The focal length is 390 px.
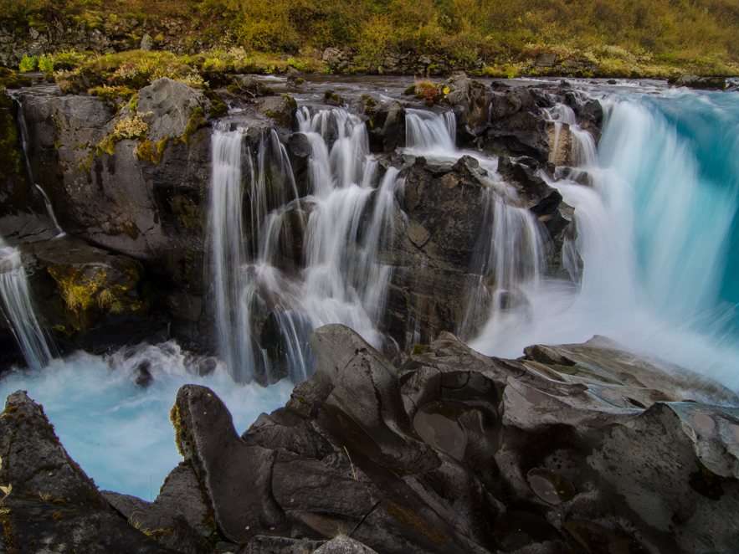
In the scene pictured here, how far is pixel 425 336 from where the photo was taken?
8478 millimetres

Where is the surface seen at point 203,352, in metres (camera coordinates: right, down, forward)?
(-4.19, 1.91, 9.51)

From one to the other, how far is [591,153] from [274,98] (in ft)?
31.0

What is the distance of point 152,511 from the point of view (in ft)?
10.7

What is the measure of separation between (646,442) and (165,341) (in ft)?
32.6

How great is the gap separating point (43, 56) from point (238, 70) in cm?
876

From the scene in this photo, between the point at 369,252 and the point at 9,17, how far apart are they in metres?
25.0

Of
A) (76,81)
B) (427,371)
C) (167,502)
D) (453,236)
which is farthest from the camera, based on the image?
(76,81)

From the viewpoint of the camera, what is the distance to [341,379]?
5217 mm

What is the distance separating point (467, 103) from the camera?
1207 centimetres

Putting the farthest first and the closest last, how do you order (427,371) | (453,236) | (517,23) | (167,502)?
(517,23) → (453,236) → (427,371) → (167,502)

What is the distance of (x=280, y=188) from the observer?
8913 millimetres

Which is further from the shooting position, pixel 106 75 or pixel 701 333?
pixel 106 75

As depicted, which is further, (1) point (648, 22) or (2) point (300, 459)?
(1) point (648, 22)

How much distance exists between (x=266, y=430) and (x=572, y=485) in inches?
128

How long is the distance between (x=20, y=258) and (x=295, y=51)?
72.6ft

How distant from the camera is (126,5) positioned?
2484 centimetres

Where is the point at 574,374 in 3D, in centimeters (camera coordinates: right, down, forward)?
(293, 140, 570)

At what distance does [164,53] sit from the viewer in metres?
20.1

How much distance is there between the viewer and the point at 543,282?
8.79 m

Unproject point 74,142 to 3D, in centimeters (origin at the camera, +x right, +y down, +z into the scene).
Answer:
(-687, -312, 862)

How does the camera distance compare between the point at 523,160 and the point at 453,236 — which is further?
the point at 523,160

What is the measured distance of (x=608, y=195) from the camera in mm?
10763
